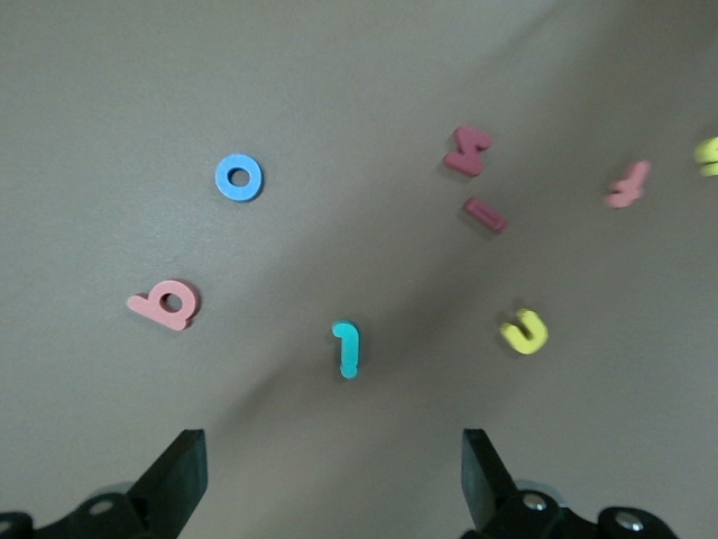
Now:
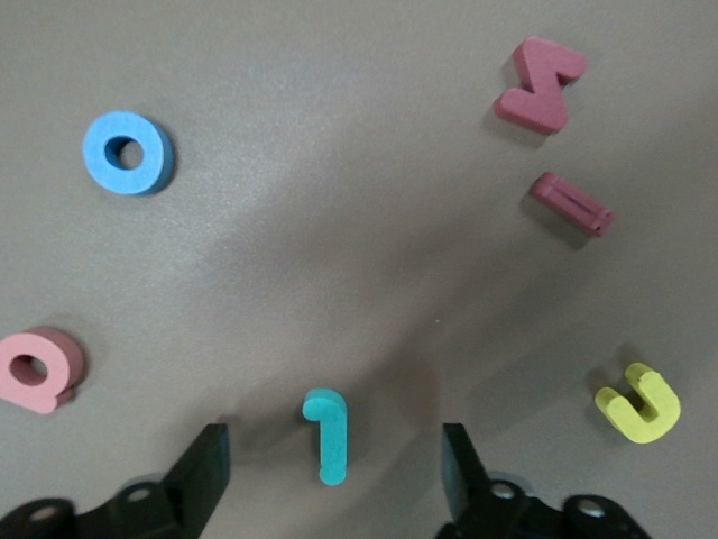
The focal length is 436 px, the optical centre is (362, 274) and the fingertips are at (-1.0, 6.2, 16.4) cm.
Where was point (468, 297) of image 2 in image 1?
[427, 267]
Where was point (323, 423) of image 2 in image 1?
[344, 339]
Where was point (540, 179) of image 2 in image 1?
[468, 201]
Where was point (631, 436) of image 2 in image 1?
[520, 350]
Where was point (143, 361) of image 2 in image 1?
[236, 301]
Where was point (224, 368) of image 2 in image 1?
[285, 306]
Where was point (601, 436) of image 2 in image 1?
[505, 352]
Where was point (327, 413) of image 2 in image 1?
[346, 334]
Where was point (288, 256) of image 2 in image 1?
[326, 240]
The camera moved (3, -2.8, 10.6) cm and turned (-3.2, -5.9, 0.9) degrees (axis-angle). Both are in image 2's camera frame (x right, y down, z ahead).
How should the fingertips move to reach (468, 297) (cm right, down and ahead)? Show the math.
Same point in image 1: (427, 267)
Lens distortion: small
Corrected for the turn = (427, 267) rotated by (3.2, 5.9, -0.9) degrees = (474, 241)
Disparity in y = 241 - 297 = -56 px
Pixels from centre = 241 - 274 = -33 px
Depth = (focal length × move down - pixels from centre × move ahead) / disparity = (436 × (-2.8) - (-33) × 10.6) / (-56) = (-1220.8 - (-349.8)) / (-56) = -871 / (-56) = 15.6 cm
Right of the camera = (x - centre x) × depth / focal length = (468 - 362) × 15.6 / 436 = 3.8 cm
Down from the camera = (y - centre y) × depth / focal length = (297 - 274) × 15.6 / 436 = 0.8 cm
From the fingertips = (right, down, depth) - fingertips = (3.8, 0.8, 15.6) - (-1.0, 6.2, 16.4) = (4.8, -5.4, -0.8) cm
If I closed now, would that point be between the fingertips? no
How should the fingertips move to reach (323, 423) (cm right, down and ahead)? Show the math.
Same point in image 1: (344, 339)
Lens distortion: small
Corrected for the turn = (344, 339) rotated by (3.2, 5.9, -0.9) degrees = (390, 314)
Disparity in y = 314 - 423 = -109 px
Pixels from centre = 314 - 274 = 40 px
Depth = (focal length × move down - pixels from centre × move ahead) / disparity = (436 × (-2.8) - 40 × 10.6) / (-109) = (-1220.8 - 424) / (-109) = -1644.8 / (-109) = 15.1 cm
Right of the camera = (x - centre x) × depth / focal length = (323 - 362) × 15.1 / 436 = -1.4 cm
Down from the camera = (y - centre y) × depth / focal length = (423 - 274) × 15.1 / 436 = 5.2 cm
From the fingertips = (right, down, depth) - fingertips = (-1.4, 5.2, 15.1) - (-1.0, 6.2, 16.4) = (-0.4, -1.0, -1.3) cm
If I closed now, would that point be between the fingertips? maybe
